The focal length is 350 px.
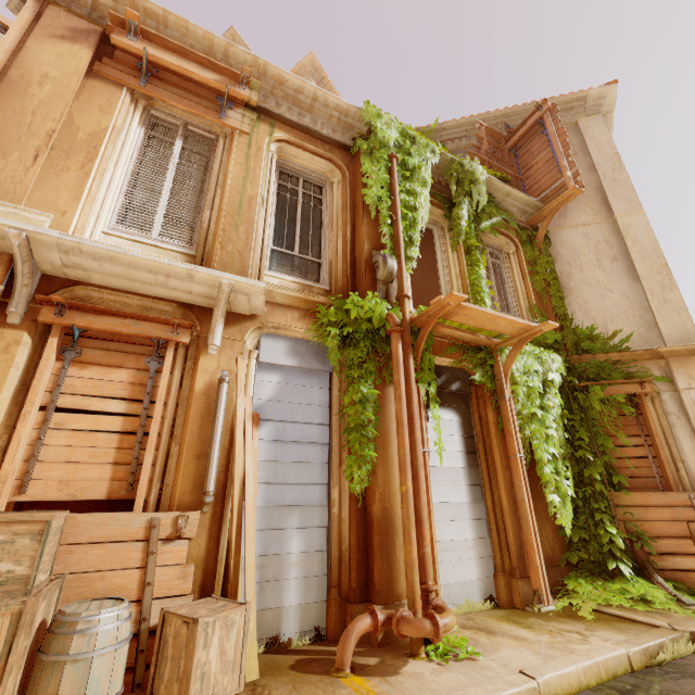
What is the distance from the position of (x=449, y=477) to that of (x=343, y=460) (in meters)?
2.08

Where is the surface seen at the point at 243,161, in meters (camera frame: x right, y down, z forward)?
(-1.82, -3.26, 6.09)

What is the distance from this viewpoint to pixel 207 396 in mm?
4398

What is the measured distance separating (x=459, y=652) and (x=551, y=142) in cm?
1165

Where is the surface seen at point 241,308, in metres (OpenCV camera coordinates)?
(-1.49, -0.54, 4.89)

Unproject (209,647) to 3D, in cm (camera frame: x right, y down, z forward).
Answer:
(-119, 257, 297)

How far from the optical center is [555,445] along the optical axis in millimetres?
6703

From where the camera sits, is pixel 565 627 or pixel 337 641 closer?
pixel 337 641

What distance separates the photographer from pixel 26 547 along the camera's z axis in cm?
266

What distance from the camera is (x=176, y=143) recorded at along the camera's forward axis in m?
5.89

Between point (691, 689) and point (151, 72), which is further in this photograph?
point (151, 72)

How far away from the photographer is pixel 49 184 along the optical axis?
448 cm

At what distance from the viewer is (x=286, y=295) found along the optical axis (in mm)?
5332

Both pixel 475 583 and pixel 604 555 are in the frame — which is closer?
pixel 475 583

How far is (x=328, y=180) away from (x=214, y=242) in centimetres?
322

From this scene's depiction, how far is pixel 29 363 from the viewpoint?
379cm

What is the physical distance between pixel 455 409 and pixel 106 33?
28.3ft

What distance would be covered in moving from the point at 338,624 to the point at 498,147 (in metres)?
12.3

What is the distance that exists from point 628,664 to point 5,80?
1019cm

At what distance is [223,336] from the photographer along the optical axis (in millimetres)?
4766

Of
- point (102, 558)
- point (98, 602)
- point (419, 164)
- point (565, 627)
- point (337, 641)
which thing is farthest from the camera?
point (419, 164)

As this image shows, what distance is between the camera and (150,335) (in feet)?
14.0

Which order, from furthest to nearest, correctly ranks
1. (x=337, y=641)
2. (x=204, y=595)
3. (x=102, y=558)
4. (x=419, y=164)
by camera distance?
1. (x=419, y=164)
2. (x=337, y=641)
3. (x=204, y=595)
4. (x=102, y=558)
